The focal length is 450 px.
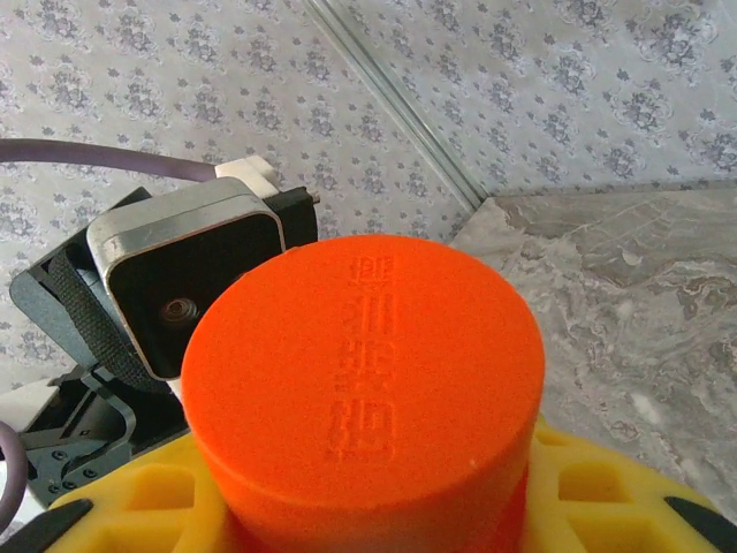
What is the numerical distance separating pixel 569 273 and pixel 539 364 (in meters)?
0.515

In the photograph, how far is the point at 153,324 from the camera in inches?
4.20

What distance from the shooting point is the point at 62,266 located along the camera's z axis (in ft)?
0.549

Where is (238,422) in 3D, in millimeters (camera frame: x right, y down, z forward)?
(-16, 18, 56)

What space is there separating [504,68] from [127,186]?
0.536 meters

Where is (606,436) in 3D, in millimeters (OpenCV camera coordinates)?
(195, 131, 368)

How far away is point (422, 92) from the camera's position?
2.378 ft

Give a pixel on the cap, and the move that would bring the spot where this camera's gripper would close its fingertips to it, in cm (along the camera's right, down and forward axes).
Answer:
[363, 370], offset (-0.2, -2.3, -3.3)

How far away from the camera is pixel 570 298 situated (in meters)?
0.500

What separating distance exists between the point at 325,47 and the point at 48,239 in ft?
1.623

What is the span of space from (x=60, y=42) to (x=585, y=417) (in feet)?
2.479

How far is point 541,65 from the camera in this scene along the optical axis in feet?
1.696

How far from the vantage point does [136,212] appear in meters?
0.106

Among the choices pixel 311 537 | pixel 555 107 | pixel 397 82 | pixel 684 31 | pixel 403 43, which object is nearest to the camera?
pixel 311 537

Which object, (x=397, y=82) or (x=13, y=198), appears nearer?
(x=13, y=198)

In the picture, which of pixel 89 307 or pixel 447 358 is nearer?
pixel 447 358

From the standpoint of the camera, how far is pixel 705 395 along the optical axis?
1.109 ft

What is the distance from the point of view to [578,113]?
1.755 ft
